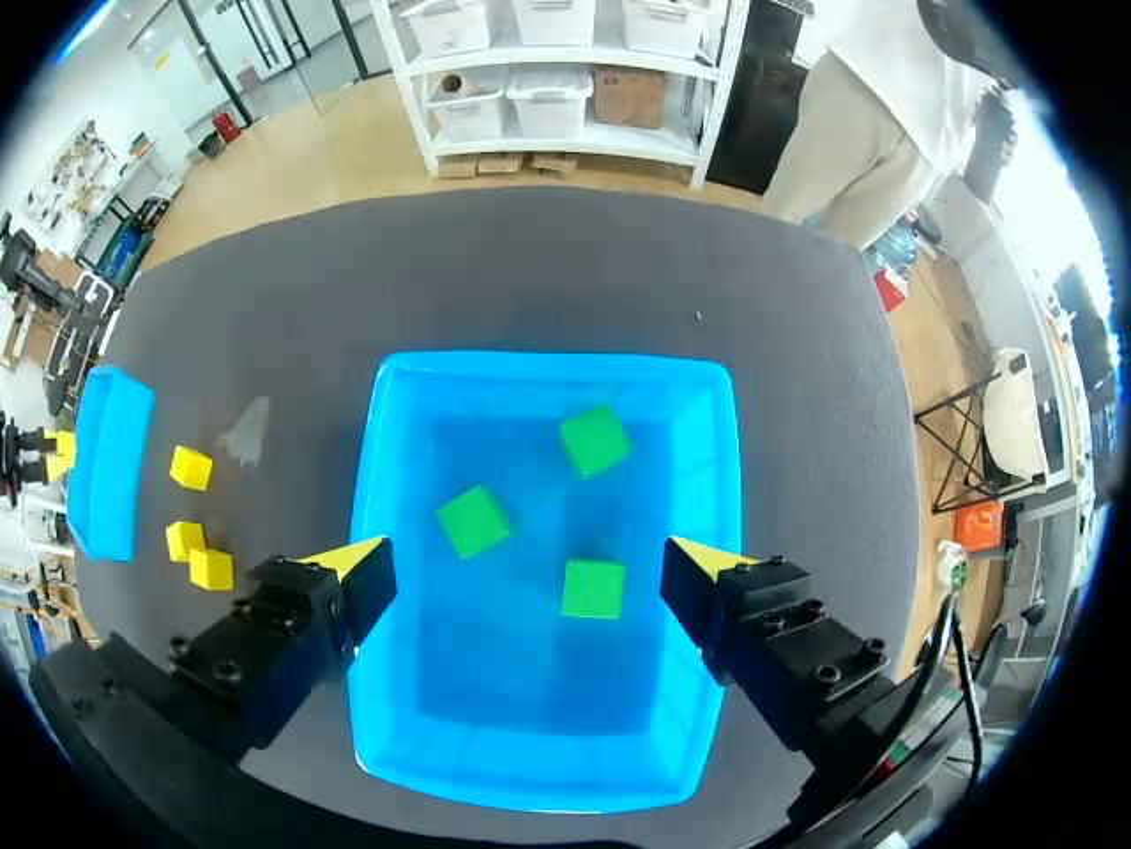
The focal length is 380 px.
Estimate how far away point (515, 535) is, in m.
0.21
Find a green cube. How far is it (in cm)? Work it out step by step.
Pixel: (472, 520)
Endpoints: (459, 497), (489, 548)
Size in pixels = √((489 - 459)² + (548 - 497)²) = 59 px
Actual size ≈ 3.1 cm
Depth = focal length · actual size / size in pixels = 380 · 3.1 / 59 = 20.0 cm
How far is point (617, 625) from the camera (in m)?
0.19
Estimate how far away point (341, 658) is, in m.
0.07
